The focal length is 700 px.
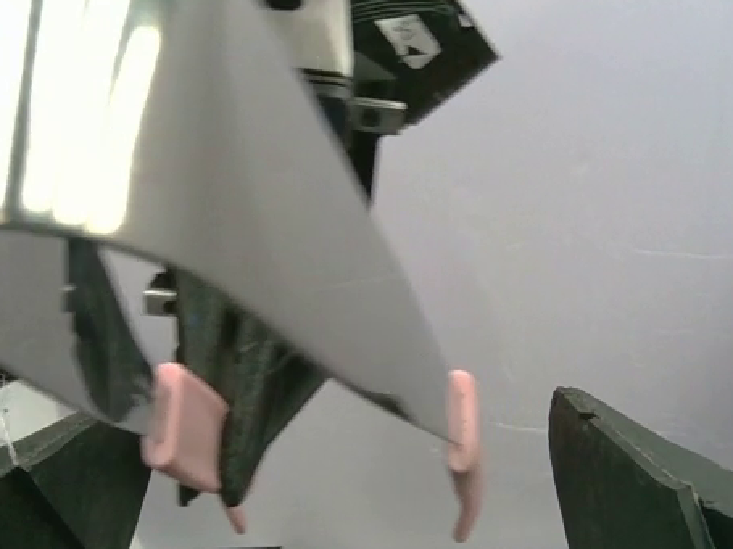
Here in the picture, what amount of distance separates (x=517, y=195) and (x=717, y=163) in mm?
194

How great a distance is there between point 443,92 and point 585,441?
0.20 meters

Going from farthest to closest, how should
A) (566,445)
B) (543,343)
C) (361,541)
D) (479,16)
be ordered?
1. (361,541)
2. (543,343)
3. (479,16)
4. (566,445)

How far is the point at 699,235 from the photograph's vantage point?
68.0 cm

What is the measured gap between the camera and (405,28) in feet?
0.90

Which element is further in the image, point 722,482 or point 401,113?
point 401,113

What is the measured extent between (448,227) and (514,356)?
5.89 inches

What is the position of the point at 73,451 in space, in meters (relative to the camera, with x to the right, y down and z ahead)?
(-0.046, 0.028, 0.108)

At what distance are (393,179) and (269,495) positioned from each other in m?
0.36

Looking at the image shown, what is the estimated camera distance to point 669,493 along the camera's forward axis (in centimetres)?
8.6

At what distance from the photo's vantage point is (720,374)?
712 millimetres

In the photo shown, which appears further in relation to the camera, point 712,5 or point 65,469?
point 712,5

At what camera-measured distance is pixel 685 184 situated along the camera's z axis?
26.33 inches

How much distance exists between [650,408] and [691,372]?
0.184 ft

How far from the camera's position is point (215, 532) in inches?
29.48

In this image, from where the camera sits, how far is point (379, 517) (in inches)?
29.39

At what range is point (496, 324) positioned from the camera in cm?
69.6

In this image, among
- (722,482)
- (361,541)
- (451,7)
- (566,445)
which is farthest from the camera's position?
(361,541)

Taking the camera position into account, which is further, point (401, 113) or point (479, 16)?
point (479, 16)

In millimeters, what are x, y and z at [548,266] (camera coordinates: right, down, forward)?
(179, -7, 683)

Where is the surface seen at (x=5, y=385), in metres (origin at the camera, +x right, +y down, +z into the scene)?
(-0.205, 0.063, 0.396)

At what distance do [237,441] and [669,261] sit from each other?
0.60 m

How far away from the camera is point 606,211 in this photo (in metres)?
0.67
